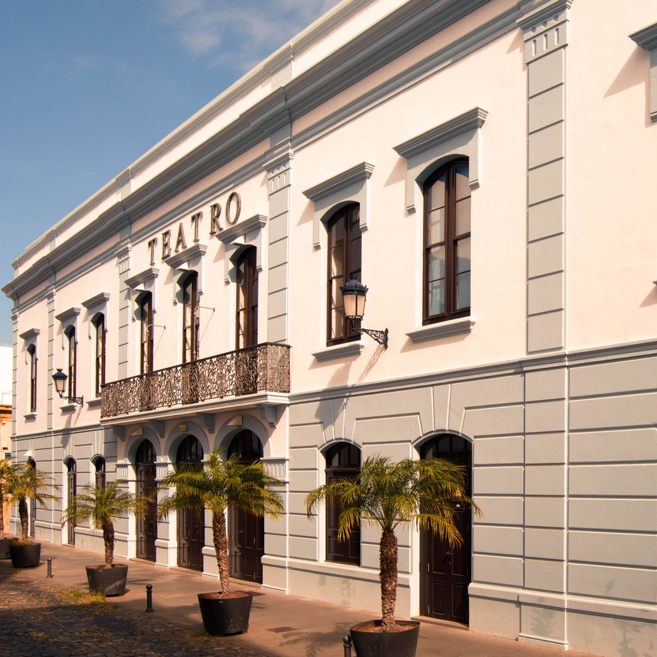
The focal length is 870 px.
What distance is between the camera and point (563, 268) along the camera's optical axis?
1174 centimetres

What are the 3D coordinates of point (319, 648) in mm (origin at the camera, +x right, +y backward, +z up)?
(-130, -12039, -4407)

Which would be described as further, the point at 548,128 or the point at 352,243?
the point at 352,243

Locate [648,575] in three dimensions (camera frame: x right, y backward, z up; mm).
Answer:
(3813, -10438, -2943)

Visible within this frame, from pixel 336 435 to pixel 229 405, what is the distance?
120 inches

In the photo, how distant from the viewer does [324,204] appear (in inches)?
659

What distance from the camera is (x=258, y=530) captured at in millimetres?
18312

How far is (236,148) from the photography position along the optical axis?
19.7 metres

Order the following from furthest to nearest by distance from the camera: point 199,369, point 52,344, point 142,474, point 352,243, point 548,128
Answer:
point 52,344, point 142,474, point 199,369, point 352,243, point 548,128

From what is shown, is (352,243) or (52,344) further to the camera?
(52,344)

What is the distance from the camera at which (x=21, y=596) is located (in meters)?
17.5

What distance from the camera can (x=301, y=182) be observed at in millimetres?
17531

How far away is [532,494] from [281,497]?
665cm

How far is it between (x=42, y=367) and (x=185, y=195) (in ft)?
40.6

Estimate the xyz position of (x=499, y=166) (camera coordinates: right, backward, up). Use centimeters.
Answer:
(254, -1304, 242)

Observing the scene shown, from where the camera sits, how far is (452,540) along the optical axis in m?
12.6

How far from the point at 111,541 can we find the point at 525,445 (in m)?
9.60

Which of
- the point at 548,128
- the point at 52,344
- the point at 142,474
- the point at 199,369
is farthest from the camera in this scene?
the point at 52,344

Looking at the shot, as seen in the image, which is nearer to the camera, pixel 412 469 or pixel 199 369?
pixel 412 469

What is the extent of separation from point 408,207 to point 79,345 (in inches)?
650

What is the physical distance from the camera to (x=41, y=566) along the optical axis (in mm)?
22984

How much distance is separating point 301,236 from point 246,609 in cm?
740

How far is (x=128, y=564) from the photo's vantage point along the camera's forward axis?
22594 mm
